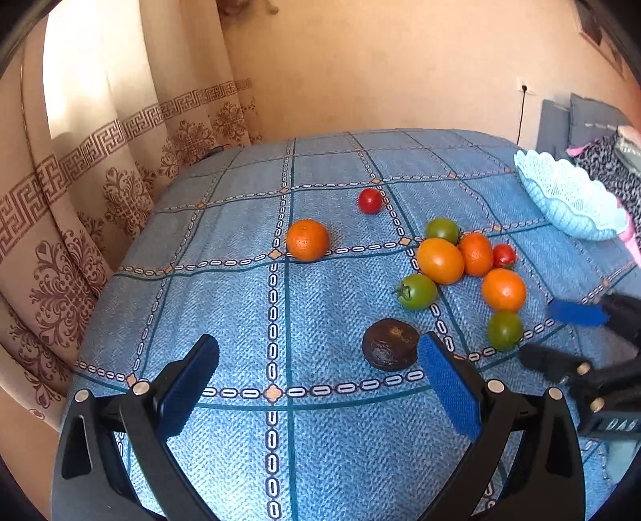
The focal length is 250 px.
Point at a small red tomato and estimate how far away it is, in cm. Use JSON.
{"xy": [370, 199], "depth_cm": 26.2}
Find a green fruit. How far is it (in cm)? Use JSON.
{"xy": [417, 291], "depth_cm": 16.8}
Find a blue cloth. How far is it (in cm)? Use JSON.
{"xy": [295, 431], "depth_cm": 12.5}
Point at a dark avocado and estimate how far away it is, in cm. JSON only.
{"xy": [390, 340], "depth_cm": 14.3}
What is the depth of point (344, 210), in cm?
28.3
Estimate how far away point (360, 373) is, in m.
0.151
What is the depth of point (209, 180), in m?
0.389
